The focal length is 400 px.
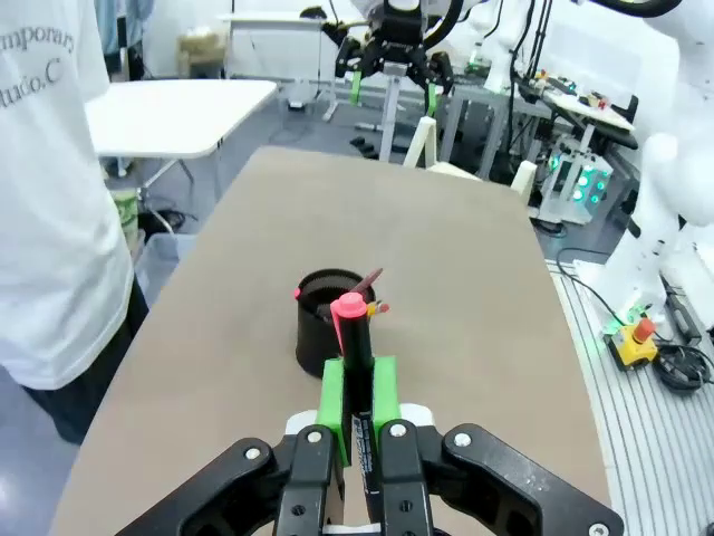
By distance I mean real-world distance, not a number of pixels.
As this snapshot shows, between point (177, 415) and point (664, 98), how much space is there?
13.277 feet

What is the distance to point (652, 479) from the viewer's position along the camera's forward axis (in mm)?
499

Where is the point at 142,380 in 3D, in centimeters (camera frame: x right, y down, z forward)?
(-25.7, 12.5, 42.2)

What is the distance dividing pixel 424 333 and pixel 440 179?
1.452ft

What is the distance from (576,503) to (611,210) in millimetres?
3577

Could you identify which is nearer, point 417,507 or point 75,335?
point 417,507

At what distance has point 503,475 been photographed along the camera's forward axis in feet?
0.299

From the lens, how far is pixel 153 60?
3.670 meters

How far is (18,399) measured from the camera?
4.013 ft

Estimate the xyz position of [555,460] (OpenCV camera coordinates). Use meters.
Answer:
(0.230, 0.217, 0.402)

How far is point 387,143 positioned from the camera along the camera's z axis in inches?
93.45

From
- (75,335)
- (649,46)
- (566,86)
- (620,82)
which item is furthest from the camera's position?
(649,46)

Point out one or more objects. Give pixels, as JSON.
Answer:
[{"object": "black mesh pen holder", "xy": [315, 335]}]

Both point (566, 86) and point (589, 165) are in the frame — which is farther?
point (589, 165)

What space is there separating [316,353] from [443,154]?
7.327 ft

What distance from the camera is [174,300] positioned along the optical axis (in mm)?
518

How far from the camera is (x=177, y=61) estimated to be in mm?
3240

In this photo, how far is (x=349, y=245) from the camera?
649 mm
